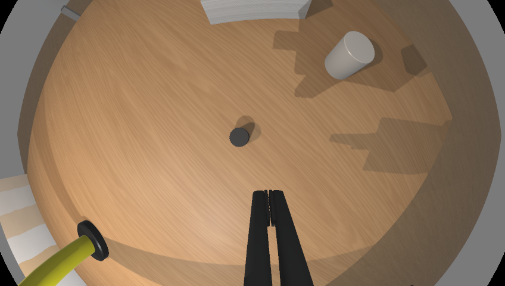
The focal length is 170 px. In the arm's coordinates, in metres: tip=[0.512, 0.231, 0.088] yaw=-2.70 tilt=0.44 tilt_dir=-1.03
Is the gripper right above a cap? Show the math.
Cap: pixel (239, 137)
Going straight down, the gripper lands at: (264, 167)
Gap right in the picture ~ -0.025 m
Gap up in the picture ~ 0.033 m
Picture right, in the arm's axes = (cos(yaw), sin(yaw)) = (cos(-2.70), sin(-2.70)) = (-0.904, -0.427)
Picture up, in the arm's axes = (-sin(yaw), cos(yaw)) = (0.427, -0.904)
Move = gap right * picture right + gap up * picture up = -0.025 * (-0.904, -0.427) + 0.033 * (0.427, -0.904) = (0.037, -0.019) m
New position = tip + move = (0.512, 0.231) + (0.037, -0.019) = (0.549, 0.212) m
Distance to move = sqrt(0.037**2 + (-0.019)**2) = 0.042 m
Lined up (within 0.02 m)? 0.042 >= 0.02, so no
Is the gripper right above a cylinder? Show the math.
Cylinder: pixel (349, 55)
Going straight down, the gripper lands at: (264, 167)
Gap right in the picture ~ 0.076 m
Gap up in the picture ~ 0.108 m
Picture right, in the arm's axes = (cos(yaw), sin(yaw)) = (cos(-2.70), sin(-2.70)) = (-0.904, -0.427)
Picture up, in the arm's axes = (-sin(yaw), cos(yaw)) = (0.427, -0.904)
Move = gap right * picture right + gap up * picture up = 0.076 * (-0.904, -0.427) + 0.108 * (0.427, -0.904) = (-0.023, -0.130) m
New position = tip + move = (0.512, 0.231) + (-0.023, -0.130) = (0.489, 0.101) m
Distance to move = sqrt((-0.023)**2 + (-0.130)**2) = 0.132 m
Lined up (within 0.02 m)? 0.132 >= 0.02, so no
